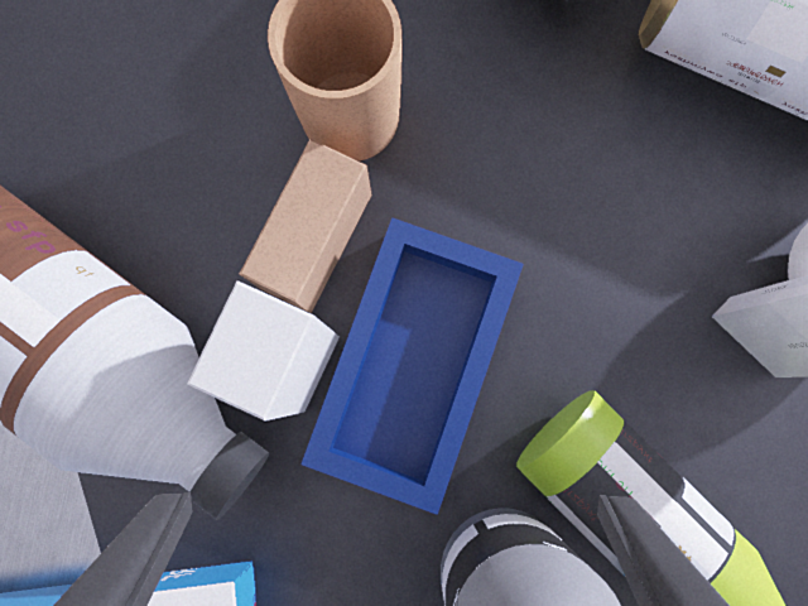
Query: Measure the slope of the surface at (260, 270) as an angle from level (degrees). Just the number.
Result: 0
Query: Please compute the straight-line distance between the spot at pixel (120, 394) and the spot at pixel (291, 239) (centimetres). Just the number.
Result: 8.1
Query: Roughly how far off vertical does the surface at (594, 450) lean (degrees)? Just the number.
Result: 84
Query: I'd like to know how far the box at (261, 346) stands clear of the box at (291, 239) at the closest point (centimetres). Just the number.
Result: 0.4
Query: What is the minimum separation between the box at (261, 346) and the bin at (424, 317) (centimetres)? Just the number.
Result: 0.6
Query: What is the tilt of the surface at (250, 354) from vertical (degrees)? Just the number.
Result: 90
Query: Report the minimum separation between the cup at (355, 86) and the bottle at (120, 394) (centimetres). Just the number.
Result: 9.1
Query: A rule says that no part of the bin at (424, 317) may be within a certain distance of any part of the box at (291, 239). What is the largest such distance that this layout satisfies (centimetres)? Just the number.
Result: 1.6
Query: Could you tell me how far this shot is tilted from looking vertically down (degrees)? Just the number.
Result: 7
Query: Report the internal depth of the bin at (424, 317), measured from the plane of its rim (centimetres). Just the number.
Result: 1.8
